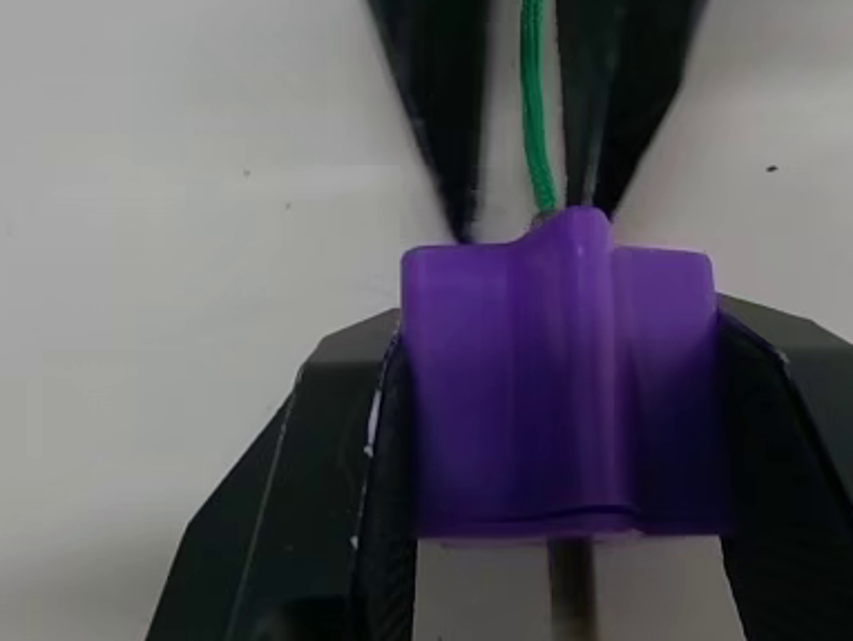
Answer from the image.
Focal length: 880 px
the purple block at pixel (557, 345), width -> My estimate is 2.8cm.
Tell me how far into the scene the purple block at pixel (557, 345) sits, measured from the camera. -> About 7.9cm from the camera.
